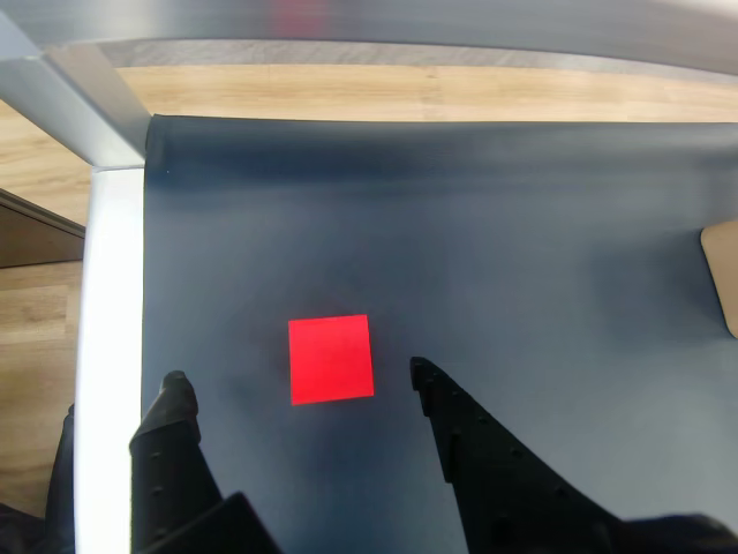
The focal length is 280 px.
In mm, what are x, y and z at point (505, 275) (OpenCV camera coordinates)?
(87, -1, 170)

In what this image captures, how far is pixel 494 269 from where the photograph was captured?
0.556ft

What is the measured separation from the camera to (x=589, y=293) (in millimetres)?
173

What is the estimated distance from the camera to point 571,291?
0.172 meters

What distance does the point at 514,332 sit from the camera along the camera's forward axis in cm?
16.4

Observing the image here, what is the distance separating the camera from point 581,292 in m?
0.173

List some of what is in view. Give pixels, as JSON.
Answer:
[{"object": "pale frame rail", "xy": [110, 347]}, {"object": "dark mat", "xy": [519, 255]}, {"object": "box", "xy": [725, 271]}, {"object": "red cube", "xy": [331, 359]}]

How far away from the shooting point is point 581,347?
16.7 centimetres

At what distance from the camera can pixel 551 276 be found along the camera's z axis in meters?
0.172

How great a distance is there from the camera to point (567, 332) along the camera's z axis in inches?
6.60
